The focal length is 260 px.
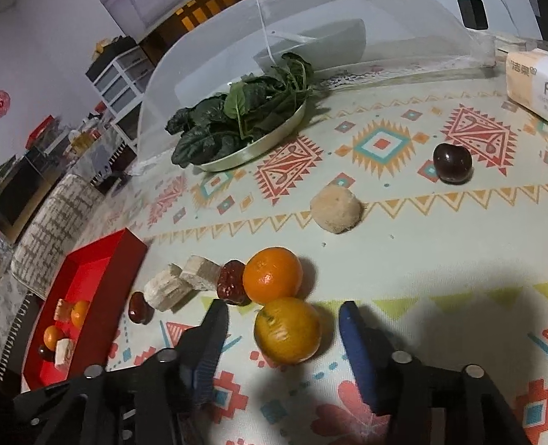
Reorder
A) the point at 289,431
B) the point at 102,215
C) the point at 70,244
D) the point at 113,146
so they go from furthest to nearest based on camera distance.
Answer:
the point at 113,146
the point at 70,244
the point at 102,215
the point at 289,431

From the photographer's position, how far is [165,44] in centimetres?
131.2

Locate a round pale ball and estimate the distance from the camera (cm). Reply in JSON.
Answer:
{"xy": [336, 209], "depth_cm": 15.5}

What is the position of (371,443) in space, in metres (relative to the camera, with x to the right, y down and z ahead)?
(0.042, 0.096, 0.077)

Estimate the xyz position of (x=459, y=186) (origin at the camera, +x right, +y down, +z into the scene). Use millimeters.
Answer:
(123, -26, 141)

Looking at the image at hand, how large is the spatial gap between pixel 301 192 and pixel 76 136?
1.74m

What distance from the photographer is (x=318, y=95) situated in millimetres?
334

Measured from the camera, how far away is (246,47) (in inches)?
16.58

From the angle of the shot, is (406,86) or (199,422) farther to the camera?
(406,86)

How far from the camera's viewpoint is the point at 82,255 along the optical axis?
33.4 cm

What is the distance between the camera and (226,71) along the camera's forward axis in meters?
0.46

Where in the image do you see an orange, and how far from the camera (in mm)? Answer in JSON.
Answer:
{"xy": [287, 330], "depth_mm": 108}

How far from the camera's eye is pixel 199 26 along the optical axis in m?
0.40

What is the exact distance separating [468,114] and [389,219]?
151 mm

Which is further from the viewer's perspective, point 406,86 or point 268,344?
point 406,86

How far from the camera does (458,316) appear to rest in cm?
9.6

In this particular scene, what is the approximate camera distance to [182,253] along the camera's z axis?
0.23 m

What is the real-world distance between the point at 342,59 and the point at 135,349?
0.40 meters

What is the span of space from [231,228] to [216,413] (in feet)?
0.49
